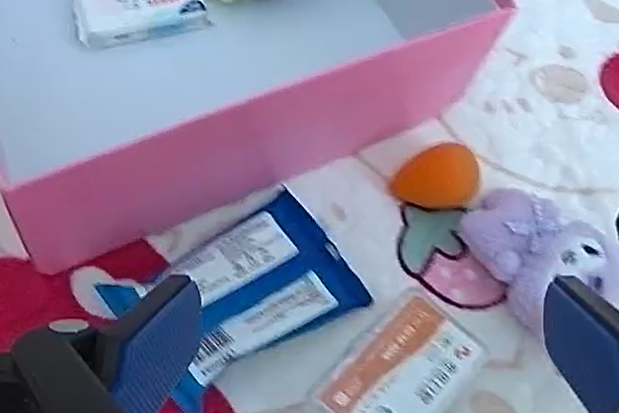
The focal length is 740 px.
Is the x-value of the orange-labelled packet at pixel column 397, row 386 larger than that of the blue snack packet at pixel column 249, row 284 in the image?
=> yes
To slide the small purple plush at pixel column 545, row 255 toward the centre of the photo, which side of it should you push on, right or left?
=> right
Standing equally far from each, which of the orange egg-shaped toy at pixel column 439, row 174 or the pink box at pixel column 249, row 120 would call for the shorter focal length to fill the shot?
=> the pink box
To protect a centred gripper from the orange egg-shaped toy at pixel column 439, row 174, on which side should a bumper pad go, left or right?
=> right
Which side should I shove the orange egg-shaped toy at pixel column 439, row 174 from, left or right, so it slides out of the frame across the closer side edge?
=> left
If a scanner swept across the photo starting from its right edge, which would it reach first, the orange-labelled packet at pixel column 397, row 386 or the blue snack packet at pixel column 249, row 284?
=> the orange-labelled packet
